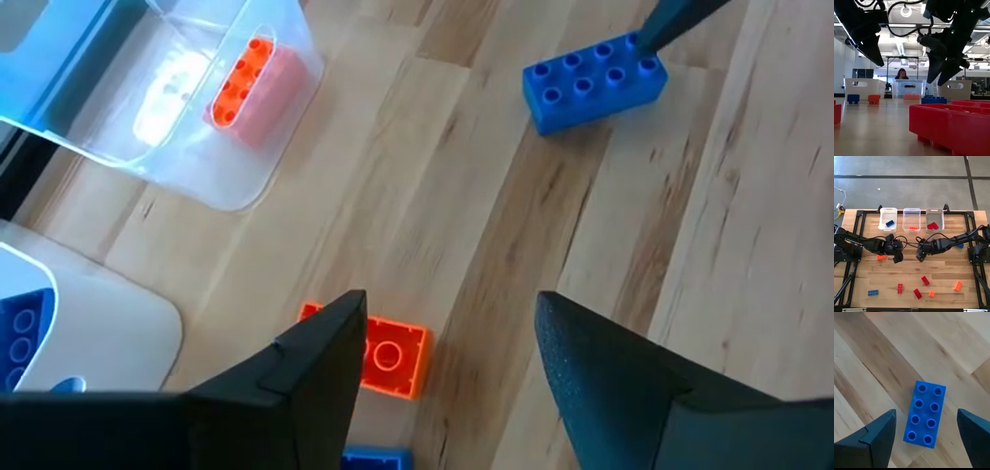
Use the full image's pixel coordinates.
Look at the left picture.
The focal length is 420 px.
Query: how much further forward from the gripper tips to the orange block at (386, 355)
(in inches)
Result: 2.7 in
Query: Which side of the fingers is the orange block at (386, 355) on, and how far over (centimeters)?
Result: 2.6 cm left
